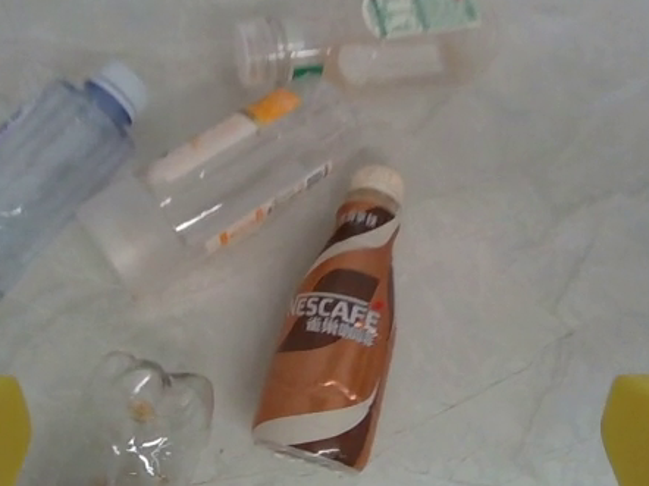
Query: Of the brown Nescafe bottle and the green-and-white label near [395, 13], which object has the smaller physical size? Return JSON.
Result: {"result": "green-and-white label"}
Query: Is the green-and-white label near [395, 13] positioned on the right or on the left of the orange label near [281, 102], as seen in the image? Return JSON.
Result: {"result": "right"}
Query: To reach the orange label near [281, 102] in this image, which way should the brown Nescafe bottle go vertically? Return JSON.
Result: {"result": "up"}
